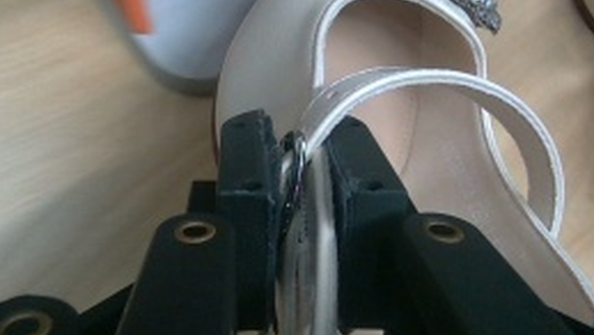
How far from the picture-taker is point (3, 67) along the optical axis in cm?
17.5

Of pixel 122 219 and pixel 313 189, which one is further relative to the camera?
pixel 122 219

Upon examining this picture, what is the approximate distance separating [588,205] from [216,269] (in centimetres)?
23.8

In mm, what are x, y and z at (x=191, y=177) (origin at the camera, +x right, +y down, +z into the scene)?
(-40, 4, 187)

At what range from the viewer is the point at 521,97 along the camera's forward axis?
0.262m

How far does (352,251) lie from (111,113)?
13.4 centimetres

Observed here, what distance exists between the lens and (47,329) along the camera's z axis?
0.191ft

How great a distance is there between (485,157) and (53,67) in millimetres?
160

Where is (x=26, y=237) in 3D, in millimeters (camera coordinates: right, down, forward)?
(-91, 24, 160)

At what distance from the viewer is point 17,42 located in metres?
0.180

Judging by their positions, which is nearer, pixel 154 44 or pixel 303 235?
pixel 303 235

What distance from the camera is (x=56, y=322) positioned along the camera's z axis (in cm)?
5.8

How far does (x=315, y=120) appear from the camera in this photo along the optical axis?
0.098 meters

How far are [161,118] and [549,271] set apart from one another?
13.7 cm

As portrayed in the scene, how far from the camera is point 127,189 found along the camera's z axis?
177 mm

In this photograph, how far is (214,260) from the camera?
6.8cm

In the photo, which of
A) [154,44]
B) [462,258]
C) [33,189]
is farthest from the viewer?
[154,44]

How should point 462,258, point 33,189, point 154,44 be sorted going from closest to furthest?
point 462,258
point 33,189
point 154,44

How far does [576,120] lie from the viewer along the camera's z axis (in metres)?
0.271

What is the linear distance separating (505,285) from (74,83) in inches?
6.63

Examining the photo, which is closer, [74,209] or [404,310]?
[404,310]

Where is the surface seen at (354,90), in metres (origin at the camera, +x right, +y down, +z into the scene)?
(0.011, -0.015, 0.100)
